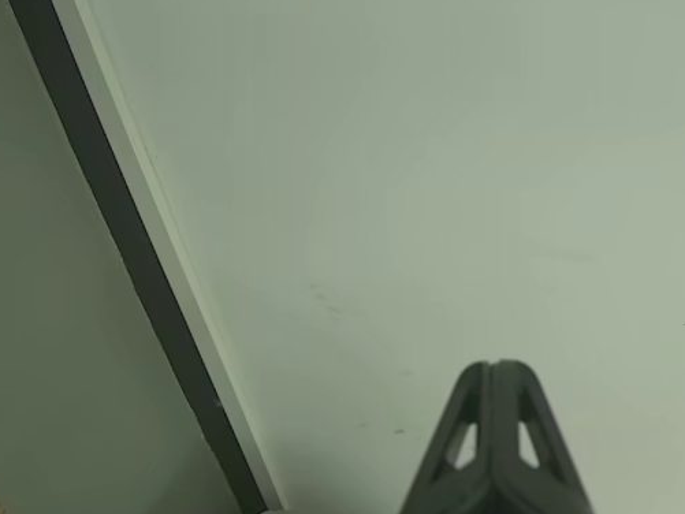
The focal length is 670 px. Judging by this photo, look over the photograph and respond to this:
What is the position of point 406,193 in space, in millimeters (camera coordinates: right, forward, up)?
(62, 633, 59)

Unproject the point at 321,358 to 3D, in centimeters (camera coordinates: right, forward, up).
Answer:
(-2.1, 73.3, -11.2)

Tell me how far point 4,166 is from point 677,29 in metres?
0.584

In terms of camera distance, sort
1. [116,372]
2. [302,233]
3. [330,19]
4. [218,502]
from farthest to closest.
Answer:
1. [218,502]
2. [116,372]
3. [302,233]
4. [330,19]

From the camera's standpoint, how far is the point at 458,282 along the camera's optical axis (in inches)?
25.91

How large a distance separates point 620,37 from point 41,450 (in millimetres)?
631

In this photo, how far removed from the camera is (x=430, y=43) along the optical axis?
0.573 metres

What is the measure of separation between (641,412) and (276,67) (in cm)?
48.6

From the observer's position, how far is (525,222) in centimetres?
61.7

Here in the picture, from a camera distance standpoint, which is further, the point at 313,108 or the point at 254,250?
the point at 254,250

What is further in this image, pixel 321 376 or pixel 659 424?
pixel 321 376

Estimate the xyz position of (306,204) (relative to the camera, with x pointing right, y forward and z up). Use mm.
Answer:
(-30, 658, 48)

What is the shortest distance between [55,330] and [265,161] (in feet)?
0.852

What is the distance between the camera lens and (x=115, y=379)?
2.474ft

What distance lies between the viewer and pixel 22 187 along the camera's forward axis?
67.4cm

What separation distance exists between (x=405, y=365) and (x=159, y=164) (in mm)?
308

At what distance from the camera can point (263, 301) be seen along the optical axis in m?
0.716

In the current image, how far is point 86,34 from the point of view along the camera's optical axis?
2.081ft

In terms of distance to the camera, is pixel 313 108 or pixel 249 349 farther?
pixel 249 349

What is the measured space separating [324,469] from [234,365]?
17.2 cm

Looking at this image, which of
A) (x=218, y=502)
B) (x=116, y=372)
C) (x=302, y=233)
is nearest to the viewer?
(x=302, y=233)

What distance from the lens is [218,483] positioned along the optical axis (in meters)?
0.858

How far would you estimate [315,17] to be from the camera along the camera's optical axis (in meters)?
0.586
